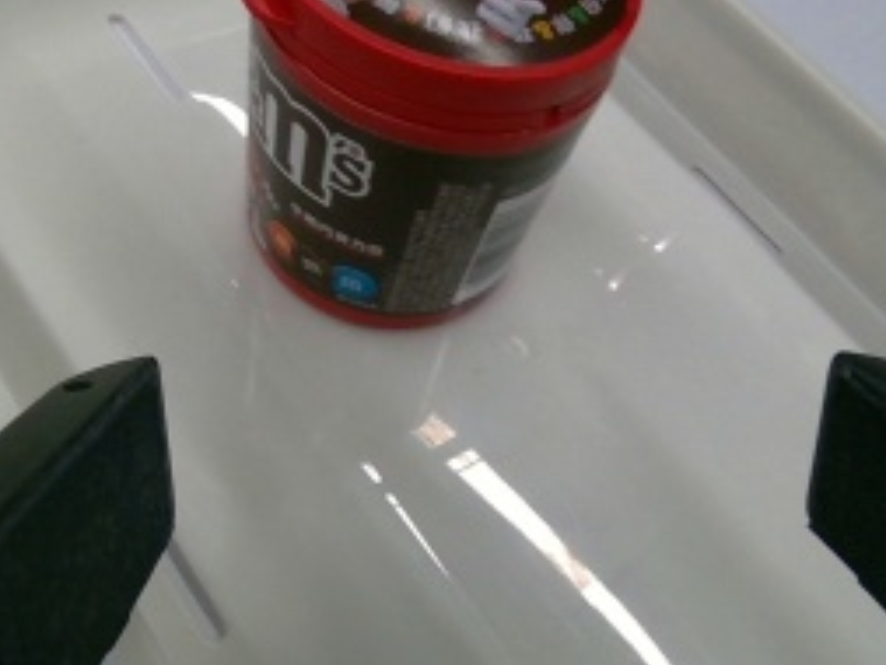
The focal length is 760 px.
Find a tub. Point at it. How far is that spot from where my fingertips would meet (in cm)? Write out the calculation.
Where the fingertips would meet: at (482, 380), depth ≈ 11.2 cm
Tub: at (435, 110), depth ≈ 11.6 cm
Ahead = object depth − fingertip depth = 11.6 − 11.2 = 0.4 cm
Right of the fingertips ≈ -0.7 cm
Down from the fingertips ≈ -4.1 cm
Distance = √(ahead² + right² + down²) = √(0.4² + (-0.7)² + (-4.1)²) = 4.2 cm
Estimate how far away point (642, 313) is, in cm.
19.7
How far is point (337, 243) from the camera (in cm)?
14.9
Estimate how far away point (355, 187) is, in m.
0.134
